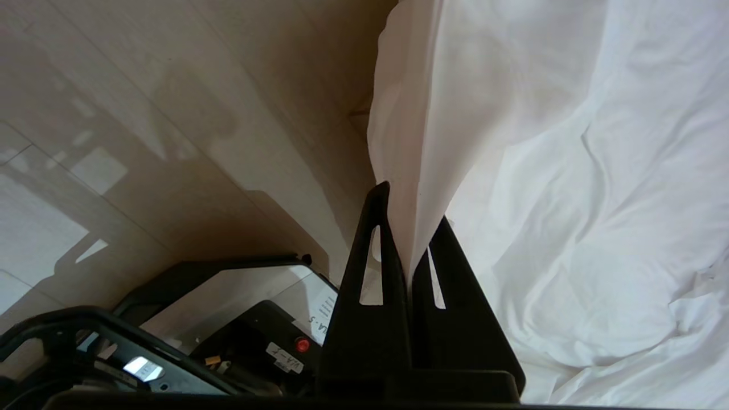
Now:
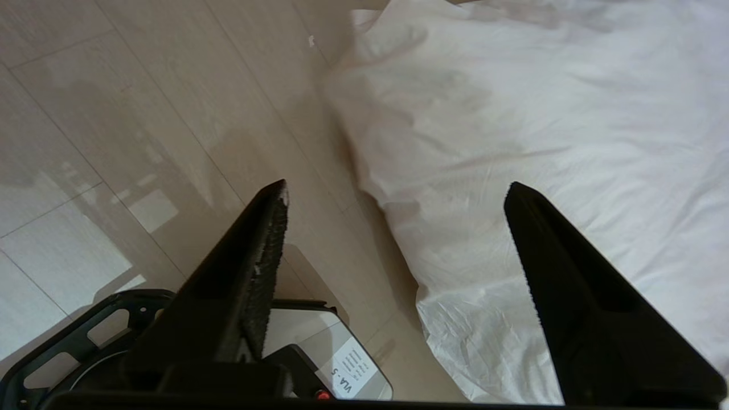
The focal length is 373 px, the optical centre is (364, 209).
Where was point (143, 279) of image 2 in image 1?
[105, 243]
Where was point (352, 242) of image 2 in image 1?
[325, 182]
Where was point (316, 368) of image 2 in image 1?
[293, 318]
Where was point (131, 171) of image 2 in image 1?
[63, 129]
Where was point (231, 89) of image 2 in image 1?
[161, 17]
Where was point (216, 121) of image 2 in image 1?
[151, 60]
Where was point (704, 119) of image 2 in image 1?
[713, 24]
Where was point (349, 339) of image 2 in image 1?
[324, 288]
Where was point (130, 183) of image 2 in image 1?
[65, 142]
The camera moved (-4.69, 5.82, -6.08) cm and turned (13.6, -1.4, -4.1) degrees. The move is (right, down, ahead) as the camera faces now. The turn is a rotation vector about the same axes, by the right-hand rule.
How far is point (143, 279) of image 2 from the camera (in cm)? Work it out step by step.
In image 1: (105, 243)
Lens distortion: small
With the camera's turn undone = (105, 243) rotated by (-13.6, 1.4, 4.1) degrees = (102, 315)
Shift in x = 102 - 143 = -41 px
Pixels from centre = 102 - 364 = -262 px
Depth = (focal length · move right - pixels from centre · move ahead) / shift = (373 · (-4.69) - (-262) · (-6.08)) / (-41) = (-1749.37 - 1592.96) / (-41) = -3342.33 / (-41) = 81.5 cm
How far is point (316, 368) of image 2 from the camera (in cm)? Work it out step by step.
In image 1: (293, 318)
Lens distortion: small
With the camera's turn undone = (293, 318) rotated by (-13.6, 1.4, 4.1) degrees = (284, 417)
Shift in y = 417 - 368 = 49 px
Pixels from centre = 417 - 209 = 208 px
Depth = (focal length · move down - pixels from centre · move ahead) / shift = (373 · 5.82 - 208 · (-6.08)) / 49 = (2170.86 - (-1264.64)) / 49 = 3435.5 / 49 = 70.1 cm
